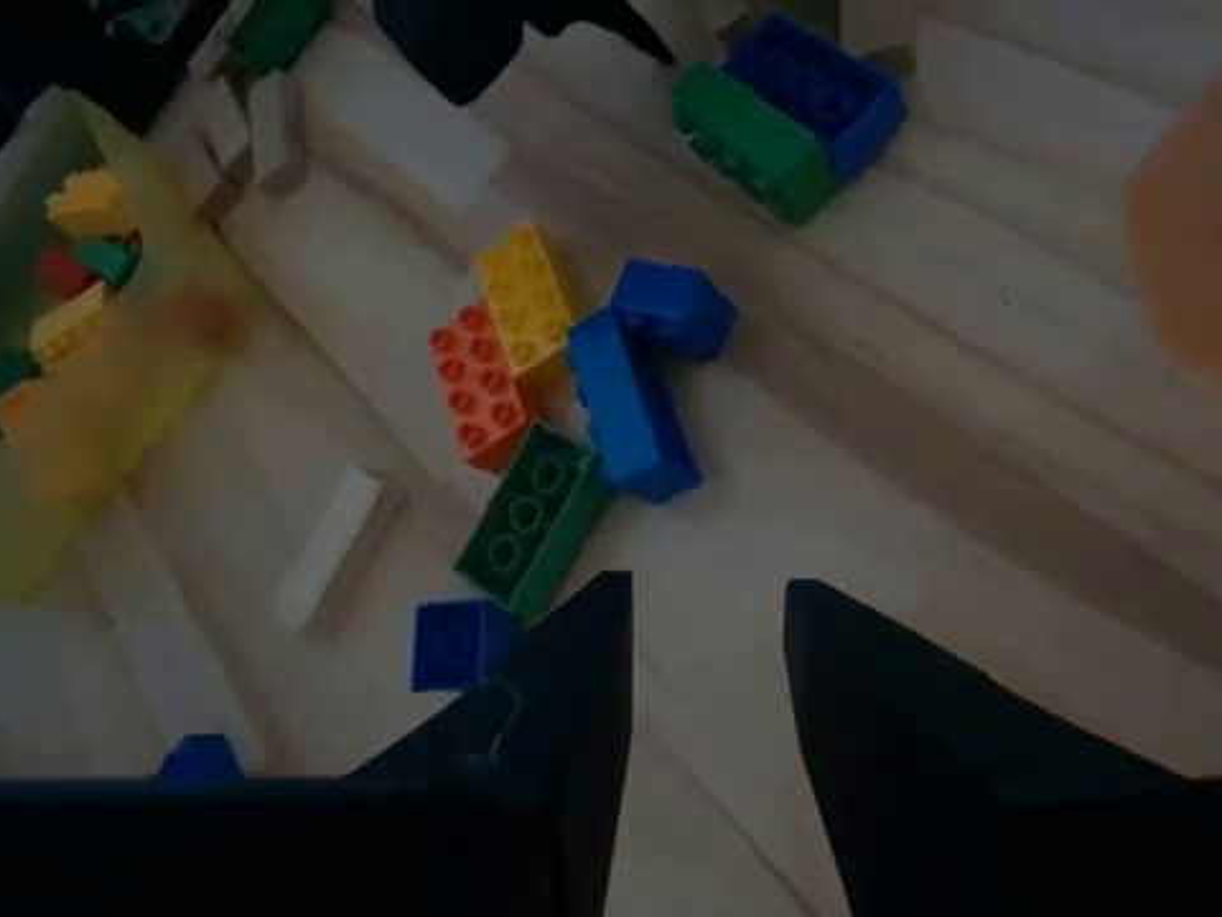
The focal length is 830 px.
The span of the green brick at <747, 138> along its longest direction is 71 mm.
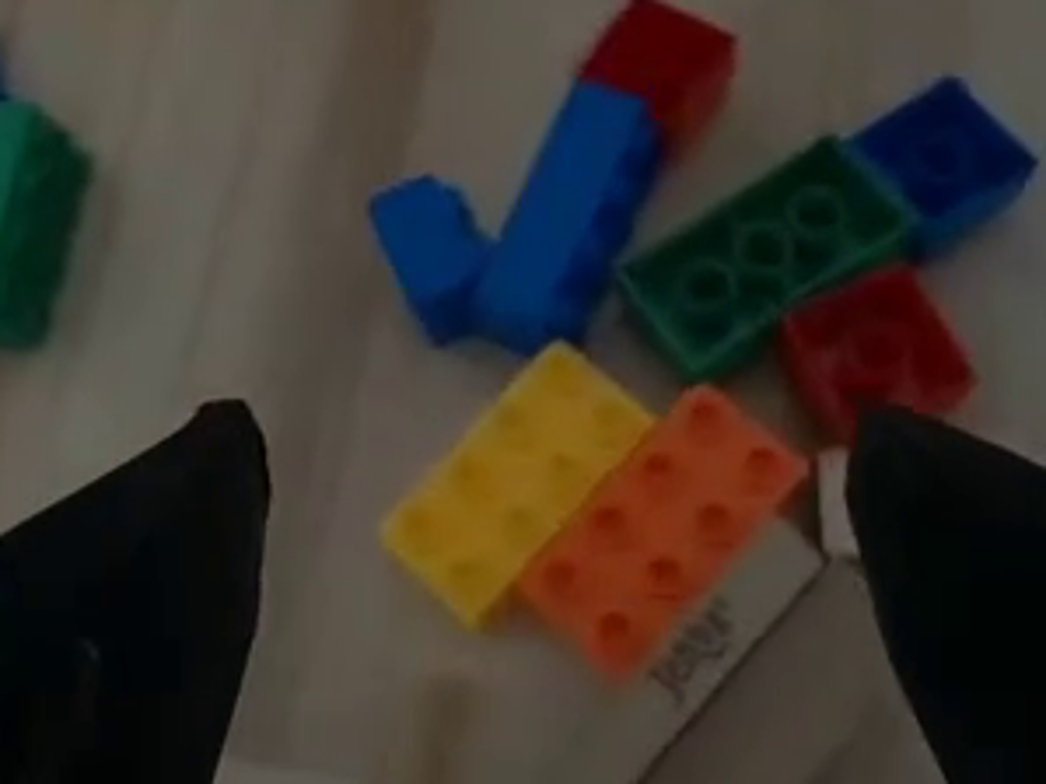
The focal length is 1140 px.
The span of the orange brick at <641, 554> along its longest direction is 62 mm.
